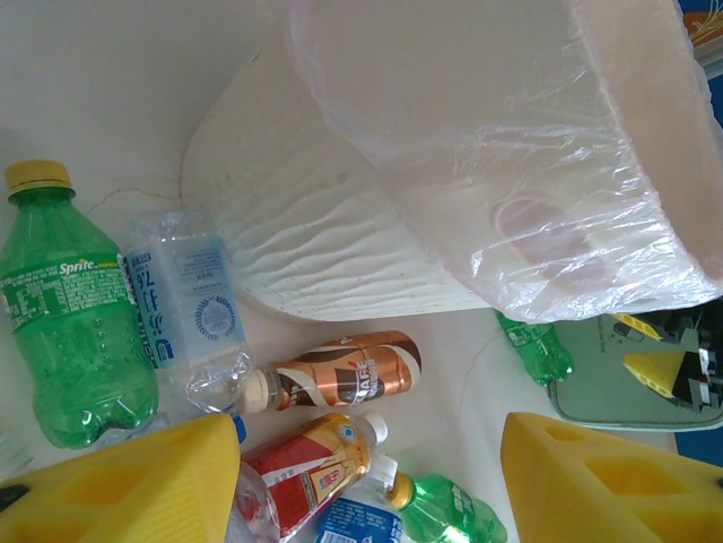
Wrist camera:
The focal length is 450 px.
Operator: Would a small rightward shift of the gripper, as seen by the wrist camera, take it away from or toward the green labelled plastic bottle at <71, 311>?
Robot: Away from
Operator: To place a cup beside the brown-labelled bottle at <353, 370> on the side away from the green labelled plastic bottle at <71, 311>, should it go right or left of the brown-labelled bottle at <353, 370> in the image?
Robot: Right
